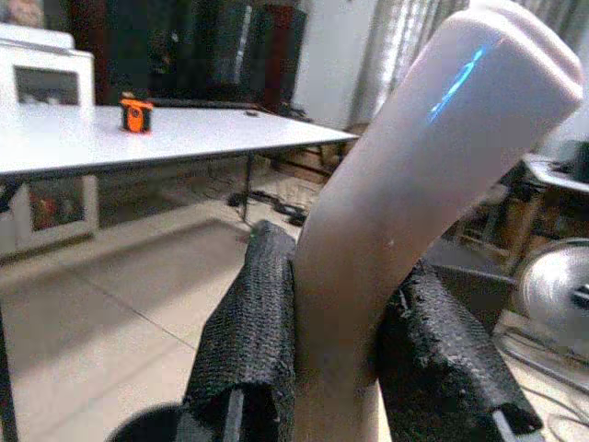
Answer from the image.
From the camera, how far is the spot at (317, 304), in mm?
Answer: approximately 70 mm
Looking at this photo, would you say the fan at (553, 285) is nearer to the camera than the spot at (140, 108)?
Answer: nope
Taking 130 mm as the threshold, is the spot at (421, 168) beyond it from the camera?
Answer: nope
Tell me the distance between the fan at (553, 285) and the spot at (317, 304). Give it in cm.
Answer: approximately 147.1 cm
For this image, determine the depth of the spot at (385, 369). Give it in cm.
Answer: approximately 6.9 cm
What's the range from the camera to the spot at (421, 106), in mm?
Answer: approximately 62 mm
